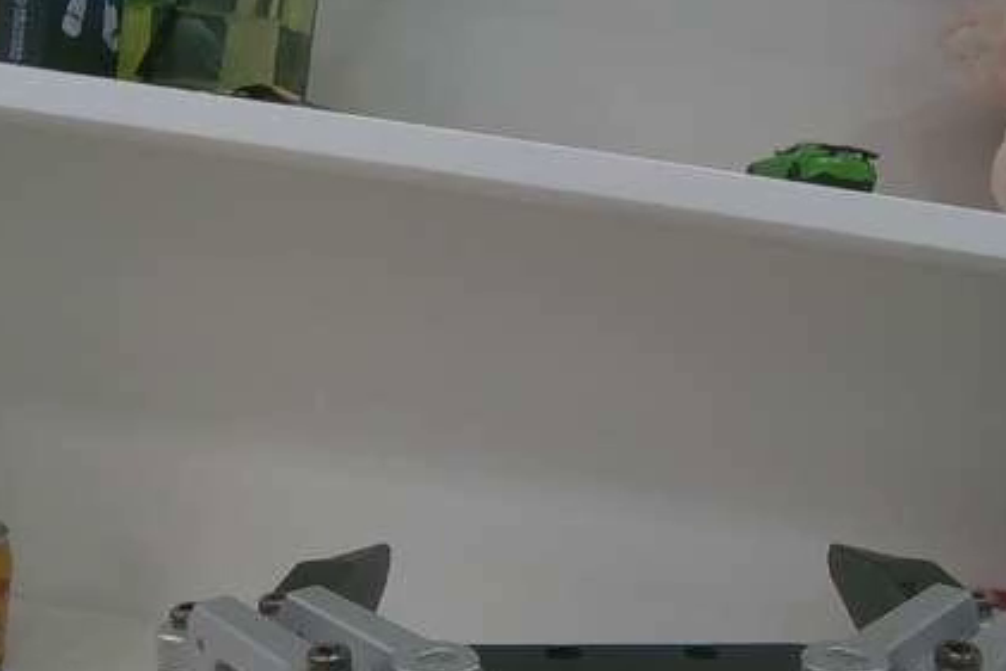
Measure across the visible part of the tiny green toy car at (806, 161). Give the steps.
Real span ~ 4.9 cm
Opposite edges: (767, 156), (878, 172)
Span in the image = sqrt((878 - 767)**2 + (172 - 156)**2) = 112 px
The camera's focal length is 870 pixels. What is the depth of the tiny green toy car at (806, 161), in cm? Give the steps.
Distance from the camera = focal length * real span / span in the image = 870 * 4.9 / 112 = 38.1 cm
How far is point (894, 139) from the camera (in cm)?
54.0
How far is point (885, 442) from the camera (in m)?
0.558
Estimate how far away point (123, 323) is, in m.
0.560
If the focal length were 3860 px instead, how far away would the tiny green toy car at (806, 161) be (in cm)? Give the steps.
Distance from the camera = focal length * real span / span in the image = 3860 * 4.9 / 112 = 168.9 cm
